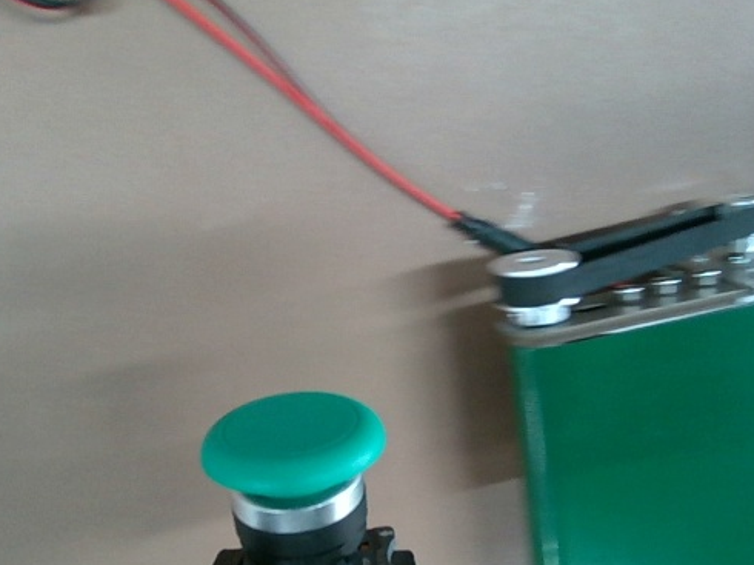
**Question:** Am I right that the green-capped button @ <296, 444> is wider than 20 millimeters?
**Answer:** Yes

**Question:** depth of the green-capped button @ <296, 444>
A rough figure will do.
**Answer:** Roughly 0.12 meters

